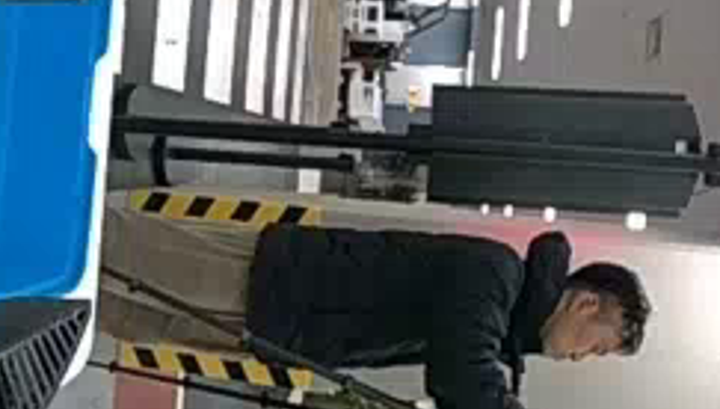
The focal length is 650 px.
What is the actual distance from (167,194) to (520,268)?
5.221 feet

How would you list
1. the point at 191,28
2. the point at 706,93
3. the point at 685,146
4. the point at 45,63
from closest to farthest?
the point at 45,63 → the point at 685,146 → the point at 191,28 → the point at 706,93

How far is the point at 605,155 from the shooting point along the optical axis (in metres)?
1.716

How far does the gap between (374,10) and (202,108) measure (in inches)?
158.15

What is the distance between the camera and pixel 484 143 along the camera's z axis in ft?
5.818

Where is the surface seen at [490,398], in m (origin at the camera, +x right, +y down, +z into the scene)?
(0.251, 0.377, 1.320)

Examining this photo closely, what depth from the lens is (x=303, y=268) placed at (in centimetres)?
153.9

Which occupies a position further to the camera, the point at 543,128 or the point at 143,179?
the point at 143,179

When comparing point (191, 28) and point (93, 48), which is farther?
point (191, 28)

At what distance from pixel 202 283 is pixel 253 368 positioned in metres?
0.755

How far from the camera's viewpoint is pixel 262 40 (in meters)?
4.585

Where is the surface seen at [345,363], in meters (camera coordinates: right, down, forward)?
(-0.040, 0.377, 1.587)

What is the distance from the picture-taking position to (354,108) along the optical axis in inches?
277.98

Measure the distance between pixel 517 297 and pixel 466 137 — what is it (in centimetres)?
48.5

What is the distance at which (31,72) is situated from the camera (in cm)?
51.3

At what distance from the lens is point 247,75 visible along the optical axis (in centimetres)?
429.1

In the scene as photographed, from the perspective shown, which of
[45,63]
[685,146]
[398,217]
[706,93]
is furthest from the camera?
[706,93]

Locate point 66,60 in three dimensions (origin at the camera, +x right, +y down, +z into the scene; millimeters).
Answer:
(-248, -121, 516)

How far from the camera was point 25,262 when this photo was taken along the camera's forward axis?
0.517 metres

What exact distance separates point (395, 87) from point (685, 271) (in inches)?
191.44

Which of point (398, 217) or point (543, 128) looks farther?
point (398, 217)

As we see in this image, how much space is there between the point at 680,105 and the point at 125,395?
2364 mm

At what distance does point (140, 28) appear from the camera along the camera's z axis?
252.2cm
